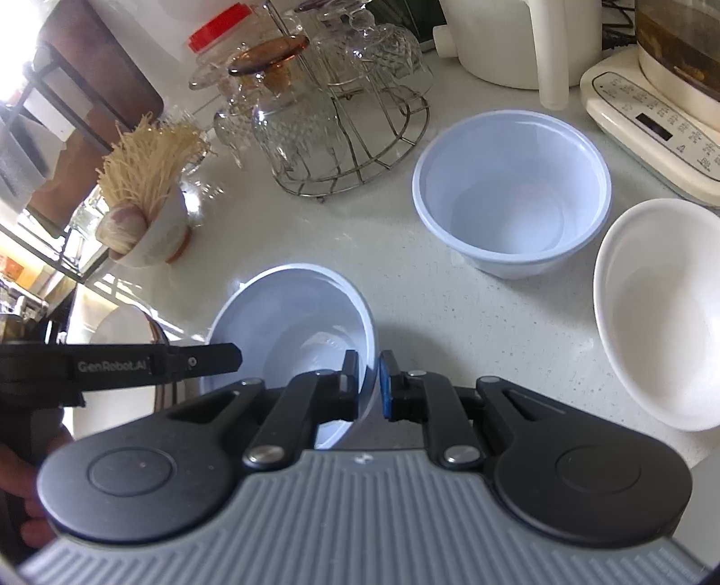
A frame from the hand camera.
From the look of it, the desk @ x=450, y=324 is 19.5 centimeters from the camera.
From the camera's viewpoint, the farther of the surface at x=173, y=72 and the surface at x=515, y=418 is the surface at x=173, y=72.
Between the surface at x=523, y=344 and the surface at x=283, y=109, the object deeper in the scene is the surface at x=283, y=109.
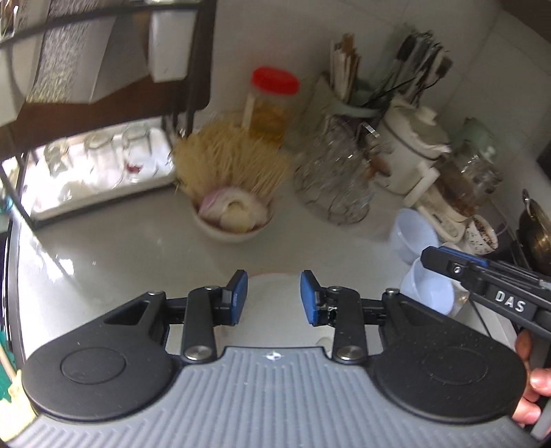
From the look of it, the utensil holder @ x=348, y=100 is 50.9 centimeters from the camera.
From the camera's viewpoint, the farther of the surface at x=152, y=302 and the surface at x=418, y=202 is the surface at x=418, y=202.
Between the surface at x=393, y=213 and the surface at x=350, y=262, the object deeper in the scene is the surface at x=393, y=213.
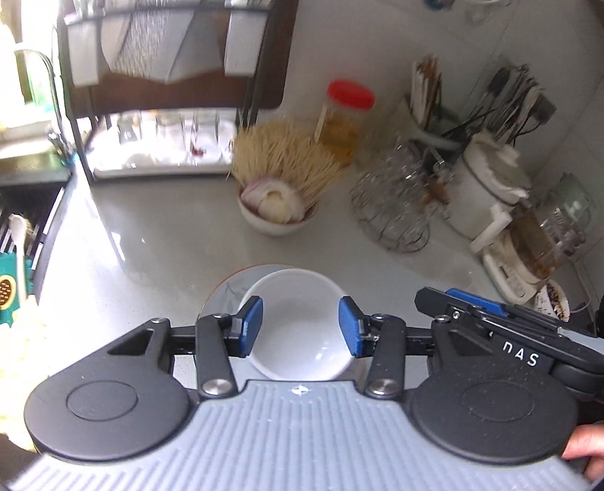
From the look of it, the surface at x=264, y=127 is 38.7 centimeters from the camera.
From the camera's viewpoint, the farther of the white pot @ x=487, y=189 and the dish rack @ x=162, y=94 is the white pot.
Between the grey plate @ x=223, y=298 and the red-lidded jar @ x=345, y=113, the object deeper in the scene is the red-lidded jar.
